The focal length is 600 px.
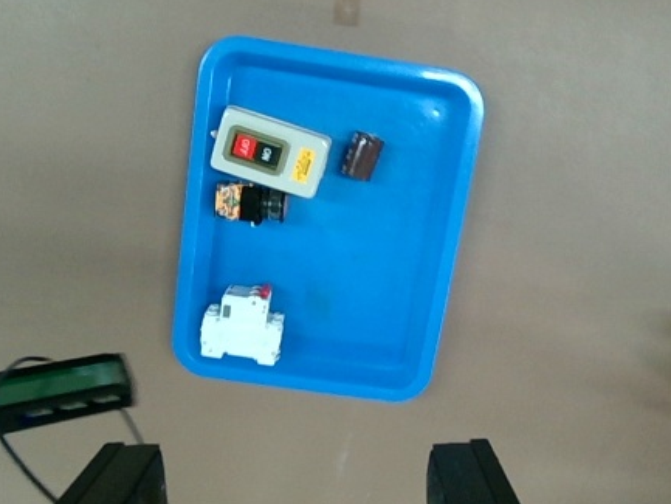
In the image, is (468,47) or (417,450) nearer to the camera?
(468,47)

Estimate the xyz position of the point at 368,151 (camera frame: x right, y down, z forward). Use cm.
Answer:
(3.0, -9.4, 56.0)

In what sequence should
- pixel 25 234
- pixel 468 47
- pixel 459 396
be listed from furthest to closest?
1. pixel 459 396
2. pixel 25 234
3. pixel 468 47

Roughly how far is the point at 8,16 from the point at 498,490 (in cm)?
59.4

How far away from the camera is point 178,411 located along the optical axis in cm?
65.3

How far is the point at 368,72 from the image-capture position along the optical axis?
0.545m

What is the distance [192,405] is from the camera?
0.651 m

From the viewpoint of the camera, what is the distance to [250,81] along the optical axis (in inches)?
22.39

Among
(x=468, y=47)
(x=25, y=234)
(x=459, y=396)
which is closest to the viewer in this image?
(x=468, y=47)

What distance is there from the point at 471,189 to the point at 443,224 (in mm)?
49

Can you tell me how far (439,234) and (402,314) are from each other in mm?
95

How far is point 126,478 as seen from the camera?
176mm

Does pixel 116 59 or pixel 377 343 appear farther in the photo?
pixel 377 343

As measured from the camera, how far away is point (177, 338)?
0.599m

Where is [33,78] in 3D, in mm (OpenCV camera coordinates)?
(-288, -165, 567)

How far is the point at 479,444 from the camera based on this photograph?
0.635 feet

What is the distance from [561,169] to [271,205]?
28.7cm

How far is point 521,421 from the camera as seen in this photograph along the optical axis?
0.660m

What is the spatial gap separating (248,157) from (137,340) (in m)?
0.241

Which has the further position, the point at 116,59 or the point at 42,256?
the point at 42,256

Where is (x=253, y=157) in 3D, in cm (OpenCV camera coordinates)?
(-7.3, -8.4, 53.4)

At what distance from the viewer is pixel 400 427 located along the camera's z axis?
660 millimetres

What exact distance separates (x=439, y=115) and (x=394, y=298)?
0.189 m
